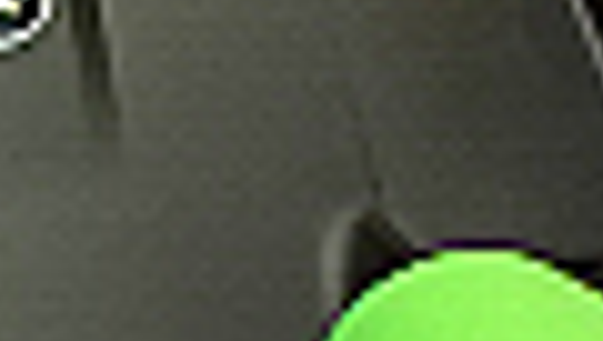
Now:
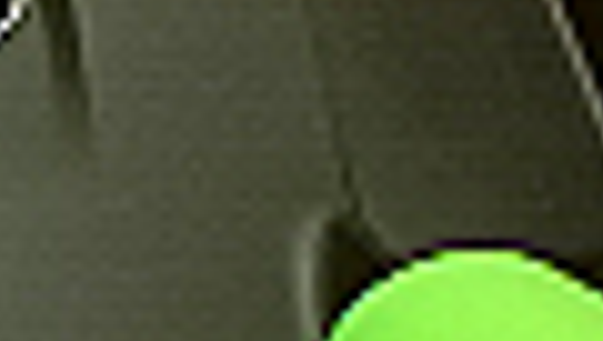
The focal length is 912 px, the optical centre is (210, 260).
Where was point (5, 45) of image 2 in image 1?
[34, 45]
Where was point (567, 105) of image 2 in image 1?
[592, 104]
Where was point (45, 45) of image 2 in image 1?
[74, 45]
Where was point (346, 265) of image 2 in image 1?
[374, 265]
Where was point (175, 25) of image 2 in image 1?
[202, 26]
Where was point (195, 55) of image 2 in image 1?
[222, 56]
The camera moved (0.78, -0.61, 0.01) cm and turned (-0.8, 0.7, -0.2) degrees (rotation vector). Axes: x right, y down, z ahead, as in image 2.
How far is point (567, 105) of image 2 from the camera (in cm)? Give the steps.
Same point in image 1: (592, 104)
Lens distortion: small
Corrected for the turn = (592, 104) rotated by (0.8, -0.7, 0.2) degrees = (580, 93)
Disparity in x = 580 − 567 = 13 px
Pixels from centre = 580 − 210 = 370 px
Depth = (focal length × move right − pixels from centre × move ahead) / disparity = (912 × 0.78 − 370 × 0.01) / 13 = (711.36 − 3.7) / 13 = 707.66 / 13 = 54.4 cm
